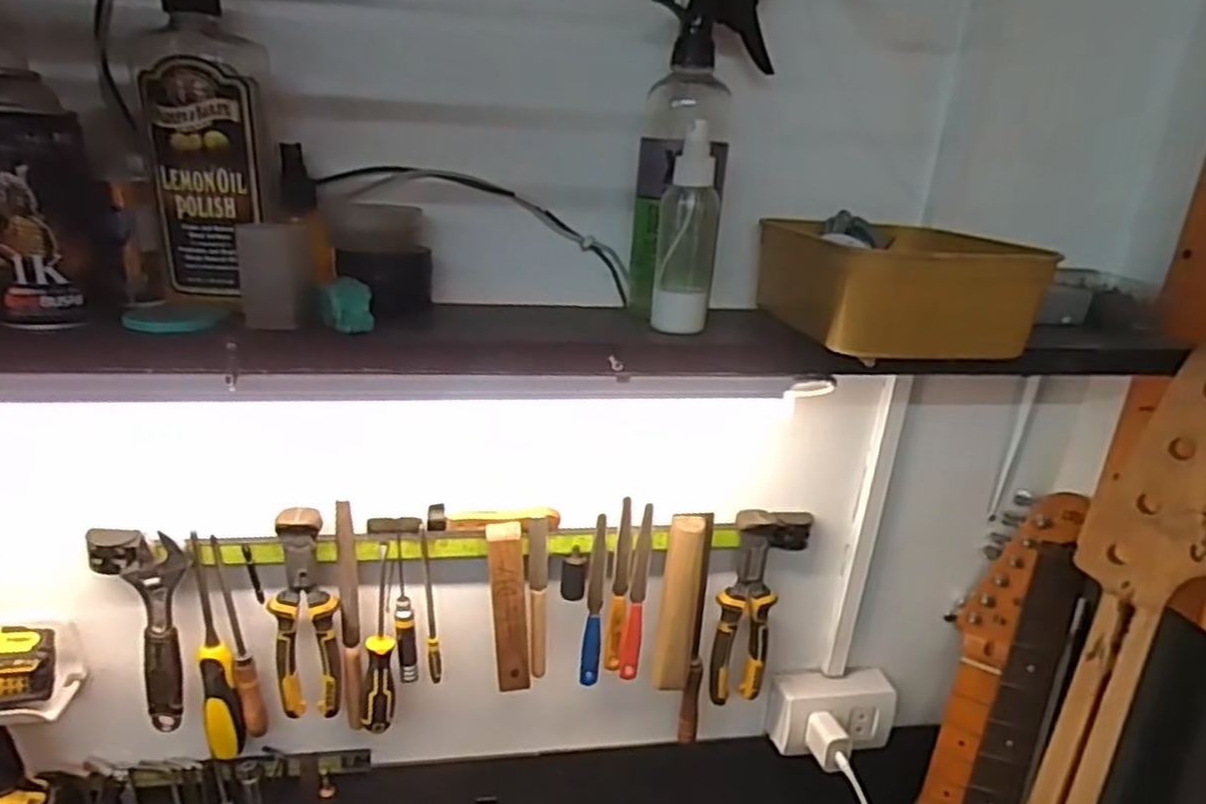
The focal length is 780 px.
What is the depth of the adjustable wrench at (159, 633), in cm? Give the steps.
Opposite edges: (161, 534), (156, 730)
Actual span parallel to the image plane ≈ 17.4 cm
Span in pixels = √((161 - 156)² + (730 - 534)²) = 196 px
Distance from the camera = focal length · actual span / span in pixels = 780 · 17.4 / 196 = 69.2 cm
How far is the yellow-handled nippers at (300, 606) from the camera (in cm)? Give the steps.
Opposite edges: (292, 508), (304, 714)
Actual span parallel to the image plane ≈ 18.5 cm
Span in pixels = √((304 - 292)² + (714 - 508)²) = 206 px
Distance from the camera = focal length · actual span / span in pixels = 780 · 18.5 / 206 = 70.0 cm
